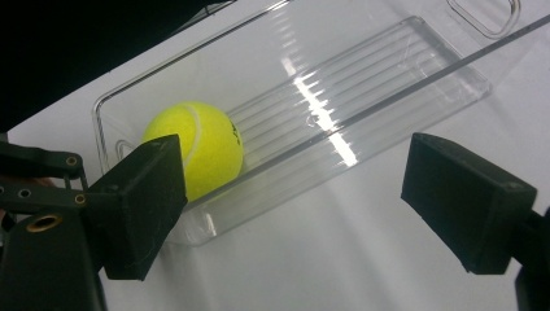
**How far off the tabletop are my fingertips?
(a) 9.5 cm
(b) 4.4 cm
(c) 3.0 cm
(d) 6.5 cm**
(a) 9.5 cm

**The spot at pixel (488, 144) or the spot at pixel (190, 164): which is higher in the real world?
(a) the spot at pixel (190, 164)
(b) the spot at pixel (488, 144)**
(a) the spot at pixel (190, 164)

